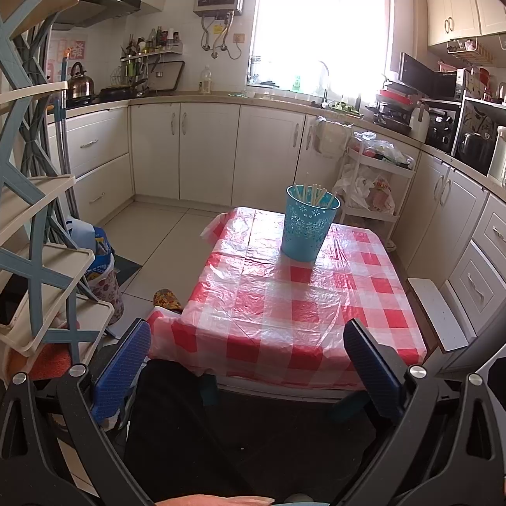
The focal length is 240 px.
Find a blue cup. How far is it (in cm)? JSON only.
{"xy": [309, 224], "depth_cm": 52.6}
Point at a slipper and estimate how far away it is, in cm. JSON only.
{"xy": [168, 300], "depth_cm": 87.0}
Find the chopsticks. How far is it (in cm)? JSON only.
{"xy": [316, 194], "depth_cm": 59.4}
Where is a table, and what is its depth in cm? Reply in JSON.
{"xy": [287, 311], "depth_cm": 45.5}
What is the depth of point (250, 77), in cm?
152.0
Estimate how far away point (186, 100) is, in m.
1.201
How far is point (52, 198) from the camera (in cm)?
26.5
